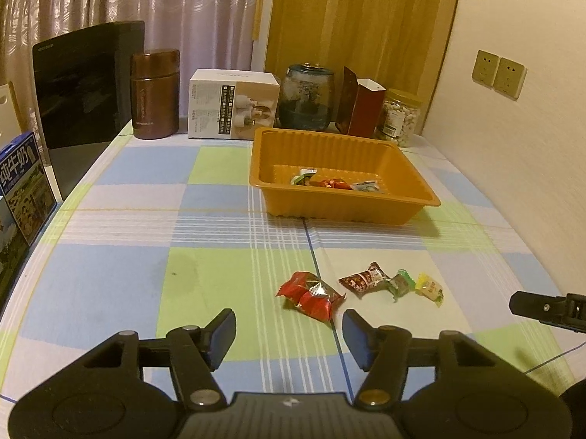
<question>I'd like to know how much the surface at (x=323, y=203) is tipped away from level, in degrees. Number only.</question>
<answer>73</answer>
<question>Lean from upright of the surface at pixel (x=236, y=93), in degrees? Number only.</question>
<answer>2</answer>
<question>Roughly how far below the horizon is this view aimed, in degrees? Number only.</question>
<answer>38</answer>
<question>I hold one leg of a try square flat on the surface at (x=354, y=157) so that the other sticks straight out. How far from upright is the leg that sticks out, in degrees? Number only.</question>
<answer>76</answer>
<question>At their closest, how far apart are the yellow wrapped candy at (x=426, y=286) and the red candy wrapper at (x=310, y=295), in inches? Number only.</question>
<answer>4.0</answer>
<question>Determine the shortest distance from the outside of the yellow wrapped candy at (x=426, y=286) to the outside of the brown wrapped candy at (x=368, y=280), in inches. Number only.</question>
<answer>1.6</answer>
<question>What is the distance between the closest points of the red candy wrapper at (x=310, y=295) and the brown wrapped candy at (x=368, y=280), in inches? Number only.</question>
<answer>1.1</answer>
